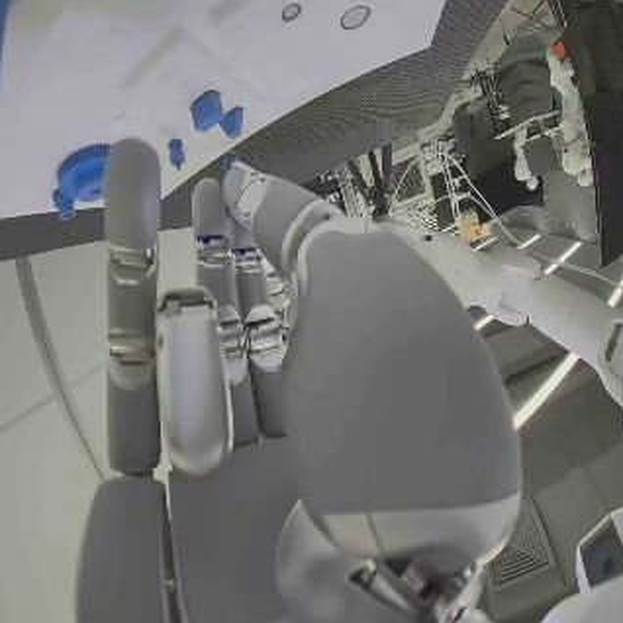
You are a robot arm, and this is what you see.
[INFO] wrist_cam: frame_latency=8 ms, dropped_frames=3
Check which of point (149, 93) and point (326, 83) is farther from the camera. point (326, 83)
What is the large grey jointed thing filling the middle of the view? A robotic hand
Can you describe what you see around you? A grey robotic hand with jointed fingers fills much of the view, next to a white tabletop with several blue parts on it. In the background on the right there are white robot arms, cables, dark equipment and a floor with bright strips of light.
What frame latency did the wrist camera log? 8 ms
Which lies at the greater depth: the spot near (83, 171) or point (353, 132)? point (353, 132)
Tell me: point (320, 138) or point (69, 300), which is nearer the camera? point (320, 138)
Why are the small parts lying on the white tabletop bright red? The small parts on the white tabletop are blue, not red.
